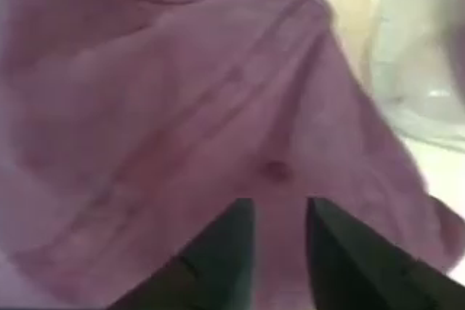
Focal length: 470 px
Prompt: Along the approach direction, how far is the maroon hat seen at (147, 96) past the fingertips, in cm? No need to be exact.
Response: ~8 centimetres

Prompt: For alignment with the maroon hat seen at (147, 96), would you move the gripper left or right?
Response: Left

